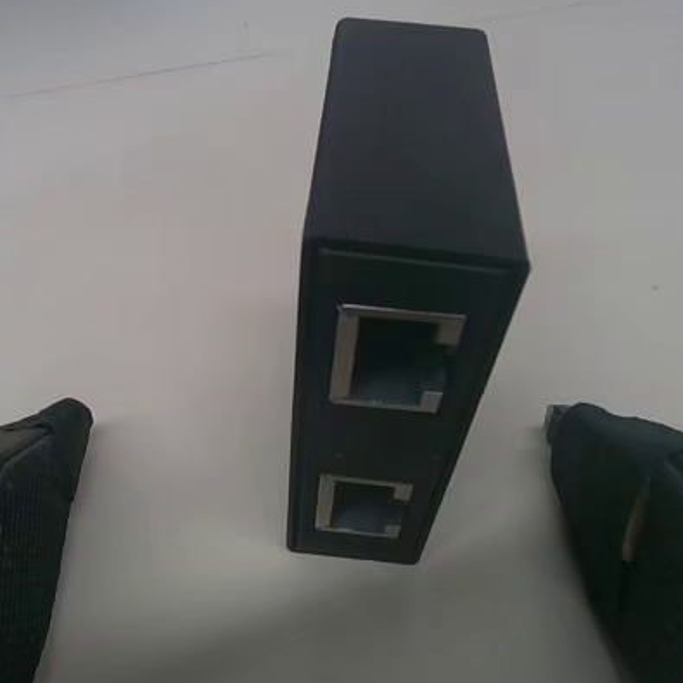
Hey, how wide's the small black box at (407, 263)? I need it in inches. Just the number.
0.8
